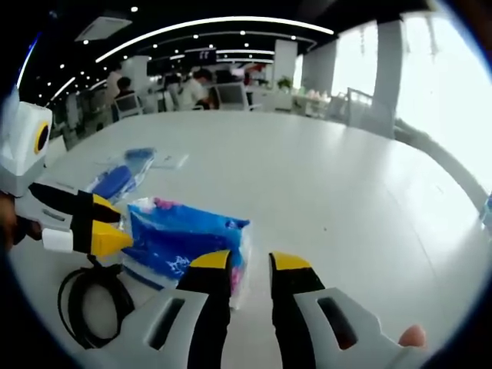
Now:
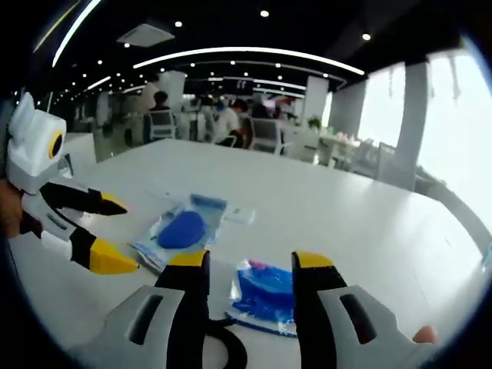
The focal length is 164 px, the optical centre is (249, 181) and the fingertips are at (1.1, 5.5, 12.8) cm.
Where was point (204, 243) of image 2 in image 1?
[123, 190]
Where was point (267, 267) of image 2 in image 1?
[174, 206]
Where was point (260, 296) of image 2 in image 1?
[154, 238]
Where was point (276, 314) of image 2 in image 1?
[176, 261]
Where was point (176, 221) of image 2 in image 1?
[108, 178]
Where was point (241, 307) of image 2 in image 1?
[133, 252]
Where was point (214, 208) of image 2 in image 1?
[142, 158]
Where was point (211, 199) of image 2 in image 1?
[140, 150]
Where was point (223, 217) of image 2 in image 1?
[149, 164]
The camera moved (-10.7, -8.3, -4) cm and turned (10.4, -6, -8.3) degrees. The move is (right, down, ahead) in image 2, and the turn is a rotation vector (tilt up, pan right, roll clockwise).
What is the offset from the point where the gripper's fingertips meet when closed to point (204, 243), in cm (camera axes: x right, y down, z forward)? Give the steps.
In image 1: (123, 190)
Lens distortion: too large to triangulate
Depth ≈ 26.5 cm
Right of the camera ≈ -7.8 cm
Down from the camera ≈ 10.9 cm
Offset = (right, down, depth) - fingertips = (-7.8, 10.9, 26.5) - (1.1, 5.5, 12.8) = (-8.9, 5.4, 13.7) cm
Between the fingers? no
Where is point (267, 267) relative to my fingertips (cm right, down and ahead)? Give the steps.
In image 1: (174, 206)
Lens distortion: too large to triangulate
Depth ≈ 22.4 cm
Right of the camera ≈ 2.9 cm
Down from the camera ≈ 13.3 cm
Offset = (right, down, depth) - fingertips = (2.9, 13.3, 22.4) - (1.1, 5.5, 12.8) = (1.8, 7.8, 9.6) cm
Between the fingers? no
